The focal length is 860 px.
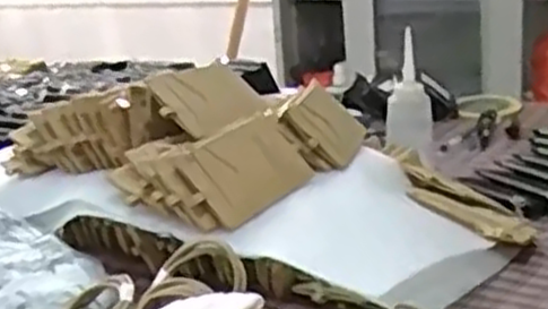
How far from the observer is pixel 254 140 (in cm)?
70.2

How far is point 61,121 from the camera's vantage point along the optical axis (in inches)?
30.27

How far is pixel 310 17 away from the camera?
2.413 meters

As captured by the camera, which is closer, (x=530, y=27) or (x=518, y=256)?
(x=518, y=256)

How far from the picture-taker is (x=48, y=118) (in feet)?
2.541

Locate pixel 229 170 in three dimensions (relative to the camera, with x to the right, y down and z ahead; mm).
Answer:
(-34, 12, 666)

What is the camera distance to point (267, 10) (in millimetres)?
2570

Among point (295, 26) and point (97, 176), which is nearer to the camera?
point (97, 176)

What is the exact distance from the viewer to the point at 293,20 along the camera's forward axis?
2.408 metres

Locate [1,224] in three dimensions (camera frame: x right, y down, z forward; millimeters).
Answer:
(-253, 65, 784)

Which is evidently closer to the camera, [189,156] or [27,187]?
[189,156]

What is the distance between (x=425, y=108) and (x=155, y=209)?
1.214 ft

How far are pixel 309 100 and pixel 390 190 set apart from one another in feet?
0.361

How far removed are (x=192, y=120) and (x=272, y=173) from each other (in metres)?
0.080

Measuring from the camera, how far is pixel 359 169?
0.769m

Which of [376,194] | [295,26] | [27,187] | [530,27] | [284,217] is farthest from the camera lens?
[295,26]

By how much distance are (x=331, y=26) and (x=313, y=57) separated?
0.325 ft

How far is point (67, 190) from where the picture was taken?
0.767 meters

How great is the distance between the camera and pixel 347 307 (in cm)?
66.7

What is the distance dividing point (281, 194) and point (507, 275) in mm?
201

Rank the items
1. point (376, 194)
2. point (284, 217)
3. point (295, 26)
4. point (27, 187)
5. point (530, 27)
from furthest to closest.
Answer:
point (295, 26)
point (530, 27)
point (27, 187)
point (376, 194)
point (284, 217)

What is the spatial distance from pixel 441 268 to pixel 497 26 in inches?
60.69

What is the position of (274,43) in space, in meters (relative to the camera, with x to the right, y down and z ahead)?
(-0.001, -0.319, 2.493)
